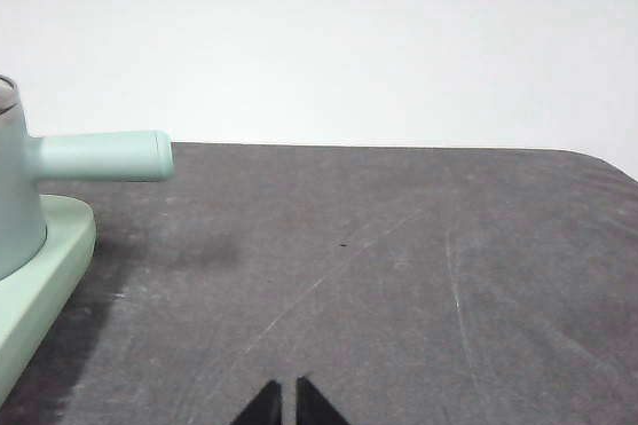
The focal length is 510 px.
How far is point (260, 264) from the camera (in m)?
0.43
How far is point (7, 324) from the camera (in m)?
0.26
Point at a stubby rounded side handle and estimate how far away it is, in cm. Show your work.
Location: (118, 155)
Opposite edges: (101, 133), (101, 180)
Span in pixels = 180 - 133 = 47 px
Real span ~ 2.8 cm
Depth = focal length * real span / span in pixels = 510 * 2.8 / 47 = 30.4 cm
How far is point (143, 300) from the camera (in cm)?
37.8
